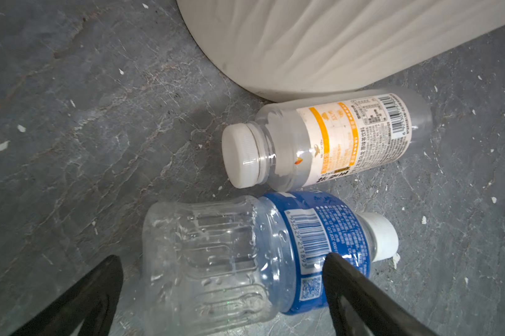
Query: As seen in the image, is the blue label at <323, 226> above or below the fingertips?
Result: Above.
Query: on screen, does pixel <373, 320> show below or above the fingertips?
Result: Below.
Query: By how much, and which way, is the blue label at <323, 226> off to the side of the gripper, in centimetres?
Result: Right by 5.5 centimetres.
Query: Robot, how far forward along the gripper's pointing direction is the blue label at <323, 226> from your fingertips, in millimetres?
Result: 22 millimetres.
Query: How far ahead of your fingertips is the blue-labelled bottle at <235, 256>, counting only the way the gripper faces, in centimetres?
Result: 0.7 centimetres.
